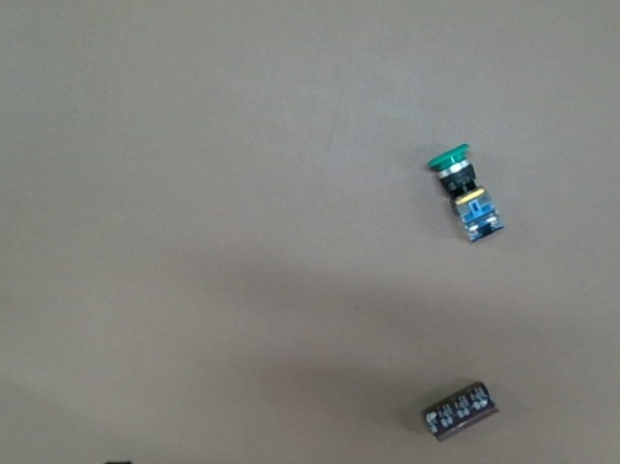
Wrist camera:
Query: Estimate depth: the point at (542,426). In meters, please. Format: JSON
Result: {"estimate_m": 0.496}
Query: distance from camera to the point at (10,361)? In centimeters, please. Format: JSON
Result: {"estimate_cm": 55.7}
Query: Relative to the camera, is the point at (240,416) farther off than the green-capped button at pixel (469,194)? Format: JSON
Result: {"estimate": true}
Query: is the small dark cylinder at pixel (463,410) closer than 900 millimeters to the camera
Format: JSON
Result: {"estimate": true}
